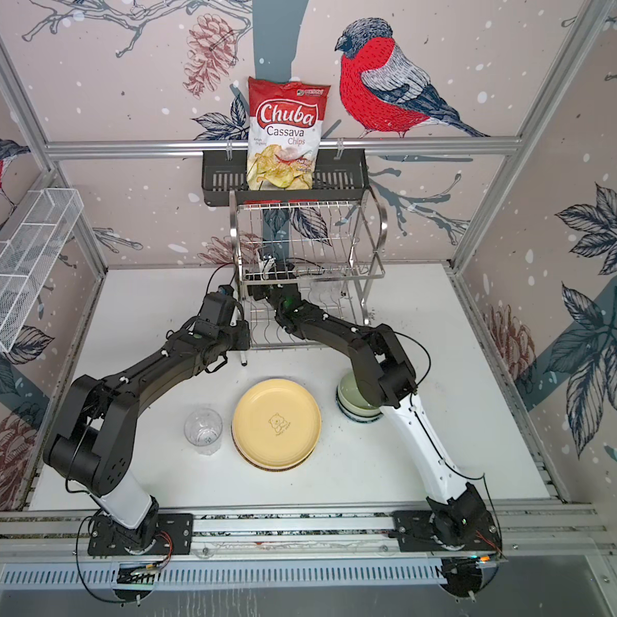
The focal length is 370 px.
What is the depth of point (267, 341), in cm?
98.9
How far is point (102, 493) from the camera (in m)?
0.460
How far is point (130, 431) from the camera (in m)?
0.477
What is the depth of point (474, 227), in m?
1.145
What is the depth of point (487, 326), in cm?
112.7
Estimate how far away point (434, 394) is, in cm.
95.8
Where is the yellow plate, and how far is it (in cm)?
(276, 423), 86.2 cm
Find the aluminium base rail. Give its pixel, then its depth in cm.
(351, 544), 73.6 cm
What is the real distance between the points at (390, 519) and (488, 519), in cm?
19.4
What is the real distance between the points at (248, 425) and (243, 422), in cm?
1.5
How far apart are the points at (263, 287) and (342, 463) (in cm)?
45.3
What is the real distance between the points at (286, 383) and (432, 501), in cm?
36.6
